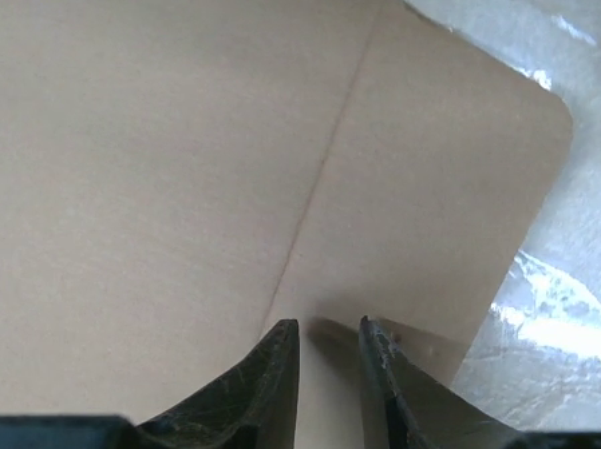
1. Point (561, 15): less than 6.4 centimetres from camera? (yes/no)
no
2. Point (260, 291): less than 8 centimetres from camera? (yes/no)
no
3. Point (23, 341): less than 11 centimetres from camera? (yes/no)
no
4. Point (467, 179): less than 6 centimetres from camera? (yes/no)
no
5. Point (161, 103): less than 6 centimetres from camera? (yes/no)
no
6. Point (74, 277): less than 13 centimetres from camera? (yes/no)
no
